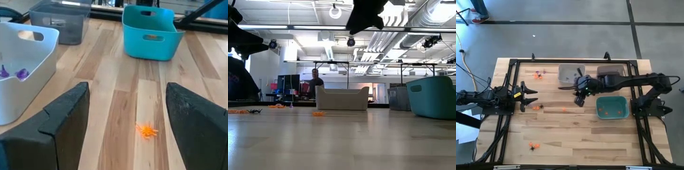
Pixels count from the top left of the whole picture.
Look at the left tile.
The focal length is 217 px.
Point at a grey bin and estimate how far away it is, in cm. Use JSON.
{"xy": [59, 18], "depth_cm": 52.1}
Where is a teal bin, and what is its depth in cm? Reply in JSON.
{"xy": [149, 34], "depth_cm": 48.1}
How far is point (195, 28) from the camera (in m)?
0.73
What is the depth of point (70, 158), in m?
0.07
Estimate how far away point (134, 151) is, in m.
0.28
